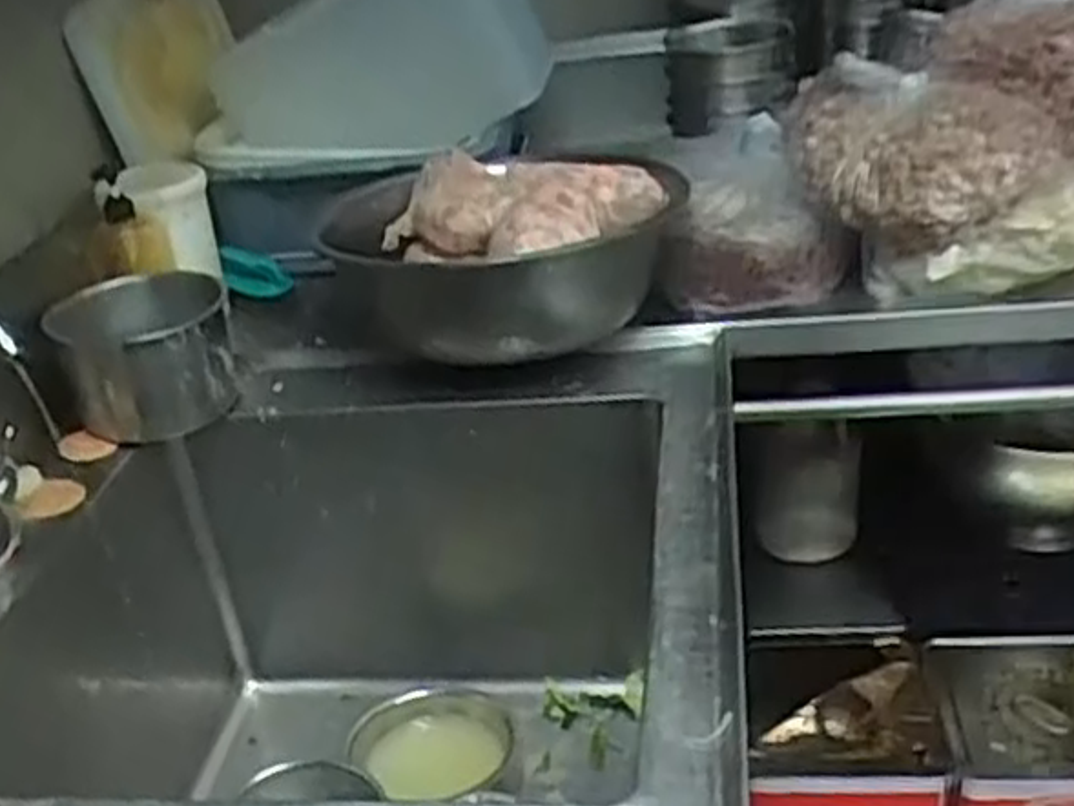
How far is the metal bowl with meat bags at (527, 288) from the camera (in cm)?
122.4
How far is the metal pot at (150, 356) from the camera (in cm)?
120.1
